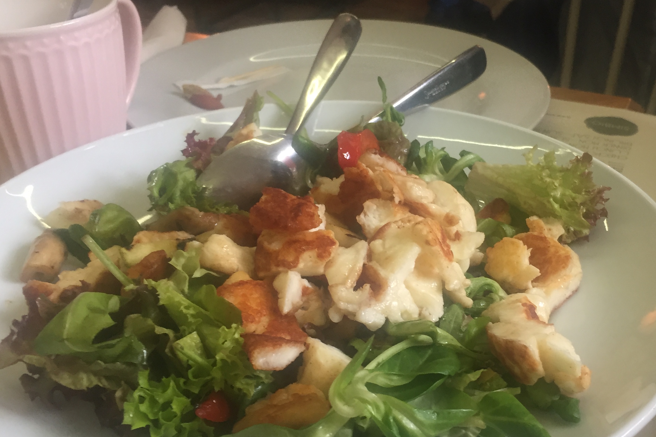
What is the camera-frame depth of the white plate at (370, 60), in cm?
54.7
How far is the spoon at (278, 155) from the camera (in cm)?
42.4
